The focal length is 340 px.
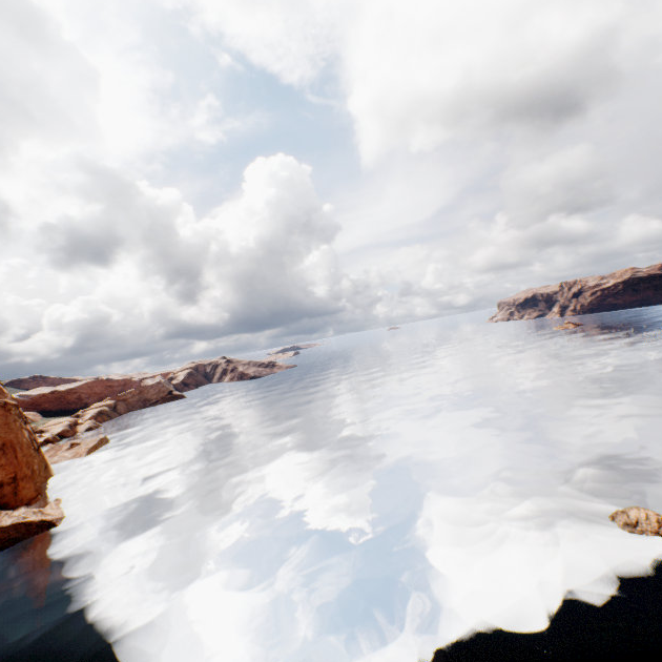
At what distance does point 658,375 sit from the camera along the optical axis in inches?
1745

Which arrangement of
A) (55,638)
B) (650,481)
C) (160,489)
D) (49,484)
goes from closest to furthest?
(55,638)
(650,481)
(160,489)
(49,484)

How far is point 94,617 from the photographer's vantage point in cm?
1973

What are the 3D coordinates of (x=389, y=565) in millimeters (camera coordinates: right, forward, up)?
(3366, 19423, -13666)

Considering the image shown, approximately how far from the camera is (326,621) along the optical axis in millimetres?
16497

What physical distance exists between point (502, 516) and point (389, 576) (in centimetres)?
875

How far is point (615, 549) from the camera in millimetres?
17609

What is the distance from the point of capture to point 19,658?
17758 millimetres

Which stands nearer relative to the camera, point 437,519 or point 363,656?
point 363,656

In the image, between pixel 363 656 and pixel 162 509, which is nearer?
pixel 363 656

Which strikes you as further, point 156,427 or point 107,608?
point 156,427

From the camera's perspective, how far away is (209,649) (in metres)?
16.1

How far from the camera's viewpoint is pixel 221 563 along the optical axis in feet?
73.7

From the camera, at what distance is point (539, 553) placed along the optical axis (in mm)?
18276

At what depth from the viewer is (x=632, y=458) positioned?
2582cm

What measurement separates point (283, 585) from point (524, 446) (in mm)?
24307

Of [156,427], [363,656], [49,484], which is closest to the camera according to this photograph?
[363,656]

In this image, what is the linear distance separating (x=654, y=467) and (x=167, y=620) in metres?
33.3

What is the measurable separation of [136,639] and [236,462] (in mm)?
23789

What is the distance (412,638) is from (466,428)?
26697 mm

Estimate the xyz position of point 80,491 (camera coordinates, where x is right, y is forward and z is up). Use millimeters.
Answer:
(-31163, 41694, -20057)

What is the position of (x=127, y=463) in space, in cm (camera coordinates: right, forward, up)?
(-3004, 4954, -1979)

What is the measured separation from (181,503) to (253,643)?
20.1 metres
